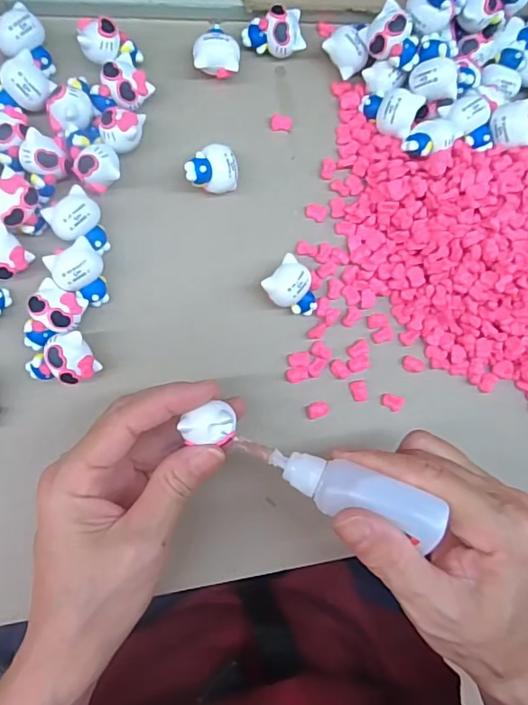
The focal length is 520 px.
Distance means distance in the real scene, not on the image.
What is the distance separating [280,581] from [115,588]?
21.4 centimetres

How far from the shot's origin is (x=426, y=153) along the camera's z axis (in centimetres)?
28.8

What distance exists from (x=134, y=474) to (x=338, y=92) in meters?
0.251

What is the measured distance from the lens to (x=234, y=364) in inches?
11.59

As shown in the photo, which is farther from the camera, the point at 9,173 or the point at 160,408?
the point at 9,173

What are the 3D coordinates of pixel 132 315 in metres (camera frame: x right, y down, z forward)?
(-0.073, -0.020, 0.285)

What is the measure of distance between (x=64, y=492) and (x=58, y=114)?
190 mm

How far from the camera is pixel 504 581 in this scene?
20.7cm

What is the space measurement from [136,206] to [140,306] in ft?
0.187

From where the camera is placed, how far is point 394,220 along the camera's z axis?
0.974 feet

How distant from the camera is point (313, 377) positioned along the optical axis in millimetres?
295

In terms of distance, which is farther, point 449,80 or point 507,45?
point 507,45

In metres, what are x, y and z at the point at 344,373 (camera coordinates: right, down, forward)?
(0.046, 0.012, 0.299)

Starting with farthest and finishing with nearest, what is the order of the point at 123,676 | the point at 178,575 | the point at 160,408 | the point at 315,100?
the point at 123,676
the point at 315,100
the point at 178,575
the point at 160,408

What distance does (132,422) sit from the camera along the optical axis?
0.225 meters

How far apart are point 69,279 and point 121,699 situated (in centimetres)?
28.2

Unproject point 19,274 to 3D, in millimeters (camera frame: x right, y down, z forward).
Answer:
(-131, -42, 273)

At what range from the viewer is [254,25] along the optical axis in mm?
297

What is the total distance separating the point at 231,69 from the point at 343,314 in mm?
153

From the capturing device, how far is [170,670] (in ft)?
1.192

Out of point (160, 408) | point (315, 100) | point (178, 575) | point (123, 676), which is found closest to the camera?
point (160, 408)

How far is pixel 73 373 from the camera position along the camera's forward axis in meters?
0.260
